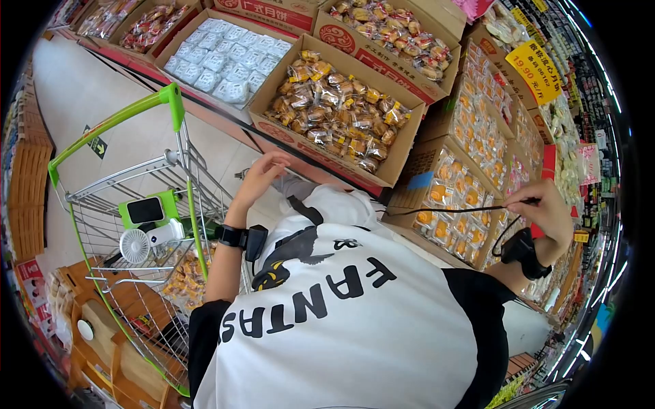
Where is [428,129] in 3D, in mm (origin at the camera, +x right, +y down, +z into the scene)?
(375, -220, 613)

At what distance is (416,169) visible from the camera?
566 mm

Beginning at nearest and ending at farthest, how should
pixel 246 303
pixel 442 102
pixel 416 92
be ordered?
pixel 246 303
pixel 416 92
pixel 442 102

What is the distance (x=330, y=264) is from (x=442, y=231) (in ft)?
1.44

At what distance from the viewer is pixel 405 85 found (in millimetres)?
470

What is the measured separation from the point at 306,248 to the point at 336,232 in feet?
0.15

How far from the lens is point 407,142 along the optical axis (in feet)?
1.64

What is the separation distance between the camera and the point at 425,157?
548 millimetres

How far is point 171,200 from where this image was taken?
0.49m

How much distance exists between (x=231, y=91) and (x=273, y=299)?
19.33 inches

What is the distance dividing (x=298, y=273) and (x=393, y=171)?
385 millimetres

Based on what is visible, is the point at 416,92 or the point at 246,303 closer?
the point at 246,303

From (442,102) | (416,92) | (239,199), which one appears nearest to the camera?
(239,199)

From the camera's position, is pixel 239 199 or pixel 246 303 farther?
pixel 239 199

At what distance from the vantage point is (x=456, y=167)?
0.53 metres

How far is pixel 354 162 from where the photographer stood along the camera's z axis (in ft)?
2.00

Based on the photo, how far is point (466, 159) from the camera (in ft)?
1.71

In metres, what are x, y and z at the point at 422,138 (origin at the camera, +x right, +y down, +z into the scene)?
(0.359, -0.192, 0.636)

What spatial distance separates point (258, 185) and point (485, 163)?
0.72 metres

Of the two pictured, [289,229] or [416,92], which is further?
[416,92]

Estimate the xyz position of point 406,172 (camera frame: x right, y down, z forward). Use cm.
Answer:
(28.5, -7.2, 62.4)

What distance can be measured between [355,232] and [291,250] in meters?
0.10

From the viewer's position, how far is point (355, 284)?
0.584 ft
